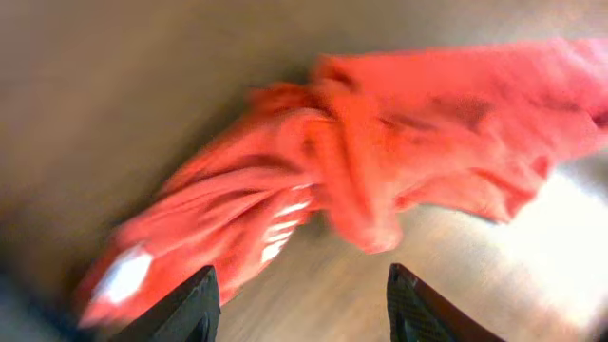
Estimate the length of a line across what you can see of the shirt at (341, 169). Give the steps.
Actual size ≈ 18.9 cm
Endpoints: (313, 71), (366, 252)
Size in the image = √((366 - 313)² + (252 - 71)²) = 189 px
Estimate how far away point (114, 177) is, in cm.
30.6
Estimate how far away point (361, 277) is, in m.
0.335
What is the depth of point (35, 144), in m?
0.298
